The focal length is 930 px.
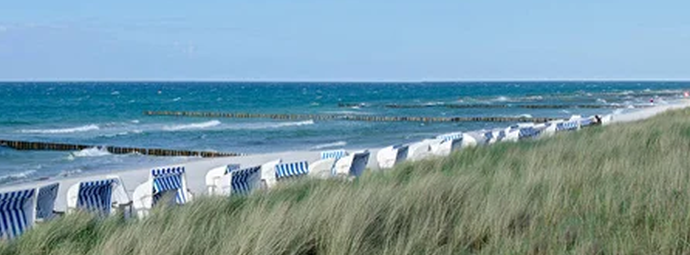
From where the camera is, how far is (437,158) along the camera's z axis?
14065mm

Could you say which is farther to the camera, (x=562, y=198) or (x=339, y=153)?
(x=339, y=153)

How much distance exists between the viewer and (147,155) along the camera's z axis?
2991 cm

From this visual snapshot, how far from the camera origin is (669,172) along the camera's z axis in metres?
8.57

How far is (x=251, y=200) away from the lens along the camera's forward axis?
8.51 m

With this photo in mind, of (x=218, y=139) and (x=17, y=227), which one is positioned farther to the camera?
(x=218, y=139)

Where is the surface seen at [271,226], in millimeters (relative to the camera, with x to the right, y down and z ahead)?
(-476, 641, 6011)

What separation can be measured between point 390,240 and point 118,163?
22.2 metres

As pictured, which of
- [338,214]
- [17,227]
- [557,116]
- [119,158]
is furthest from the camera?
[557,116]

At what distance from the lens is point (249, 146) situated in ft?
118

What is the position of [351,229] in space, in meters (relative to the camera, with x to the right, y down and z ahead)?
(0.05, 0.68, 6.22)

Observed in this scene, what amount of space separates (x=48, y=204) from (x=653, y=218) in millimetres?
6037

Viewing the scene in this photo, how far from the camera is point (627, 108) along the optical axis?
62581mm

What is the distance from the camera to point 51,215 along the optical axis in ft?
31.5

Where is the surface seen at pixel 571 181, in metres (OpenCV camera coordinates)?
(2.16, 0.52, 8.86)

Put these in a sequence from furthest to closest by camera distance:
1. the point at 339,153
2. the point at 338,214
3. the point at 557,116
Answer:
the point at 557,116 → the point at 339,153 → the point at 338,214

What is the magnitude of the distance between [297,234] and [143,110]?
6906 centimetres

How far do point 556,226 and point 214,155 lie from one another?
74.2ft

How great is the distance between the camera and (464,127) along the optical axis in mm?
48159

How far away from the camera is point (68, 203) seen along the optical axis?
9.86 meters

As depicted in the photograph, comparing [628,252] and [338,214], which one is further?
[338,214]

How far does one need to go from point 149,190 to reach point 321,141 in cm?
2773

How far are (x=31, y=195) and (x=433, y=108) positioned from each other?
65968 mm
